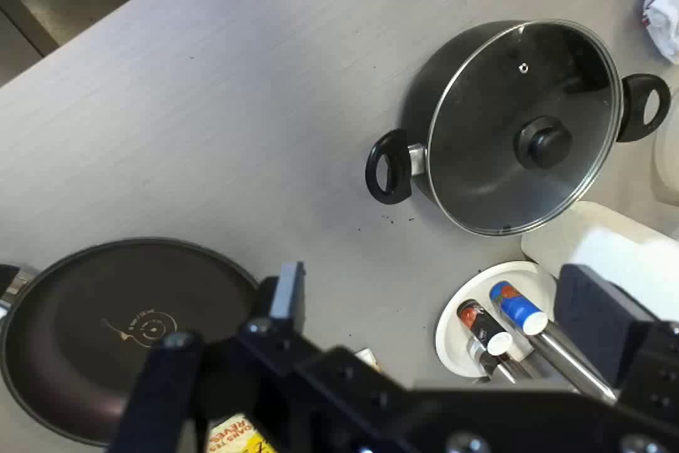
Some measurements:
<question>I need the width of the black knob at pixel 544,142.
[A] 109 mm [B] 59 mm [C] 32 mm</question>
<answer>[B] 59 mm</answer>
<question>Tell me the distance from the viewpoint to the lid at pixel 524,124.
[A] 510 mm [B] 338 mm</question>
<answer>[A] 510 mm</answer>
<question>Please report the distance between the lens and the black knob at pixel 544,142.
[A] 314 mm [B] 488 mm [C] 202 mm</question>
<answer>[B] 488 mm</answer>
